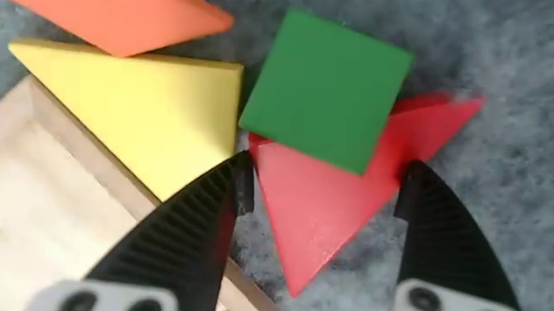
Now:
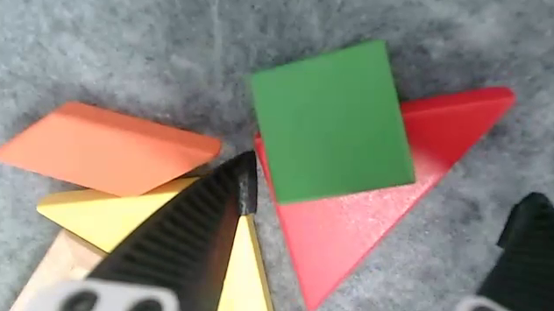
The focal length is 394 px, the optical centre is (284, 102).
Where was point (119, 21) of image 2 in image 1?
out of view
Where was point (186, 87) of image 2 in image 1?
out of view
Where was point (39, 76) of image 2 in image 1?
out of view
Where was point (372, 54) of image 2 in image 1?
moved
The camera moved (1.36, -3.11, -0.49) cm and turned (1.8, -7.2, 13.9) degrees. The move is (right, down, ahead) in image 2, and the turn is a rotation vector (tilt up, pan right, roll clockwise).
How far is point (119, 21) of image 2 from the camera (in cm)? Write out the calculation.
Same point in image 1: out of view, so can't triangulate
Depth by eye ≈ 11.4 cm
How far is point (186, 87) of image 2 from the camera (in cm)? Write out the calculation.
Same point in image 1: out of view, so can't triangulate
Depth by eye ≈ 12.0 cm
